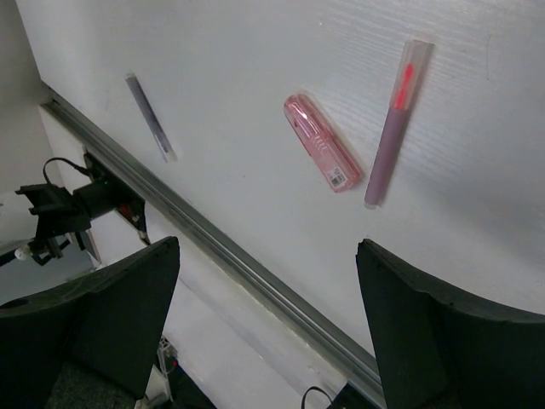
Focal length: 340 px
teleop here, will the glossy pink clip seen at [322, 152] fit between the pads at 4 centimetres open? Yes
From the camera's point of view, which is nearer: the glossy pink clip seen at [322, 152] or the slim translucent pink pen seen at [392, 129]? slim translucent pink pen
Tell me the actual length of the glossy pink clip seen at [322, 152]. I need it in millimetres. 85
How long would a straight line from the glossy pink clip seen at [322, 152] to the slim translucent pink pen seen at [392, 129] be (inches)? 2.3
